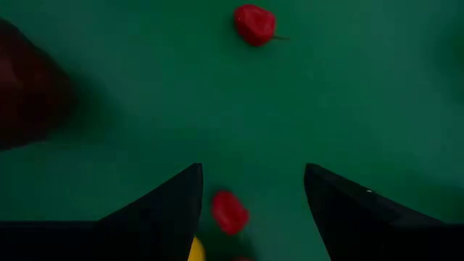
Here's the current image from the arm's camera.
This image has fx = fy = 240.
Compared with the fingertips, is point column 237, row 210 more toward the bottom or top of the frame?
bottom

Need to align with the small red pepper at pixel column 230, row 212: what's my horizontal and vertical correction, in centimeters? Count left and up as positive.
(1.4, -7.0)

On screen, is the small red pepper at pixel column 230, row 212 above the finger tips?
no

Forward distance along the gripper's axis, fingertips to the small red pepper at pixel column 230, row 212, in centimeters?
5.8

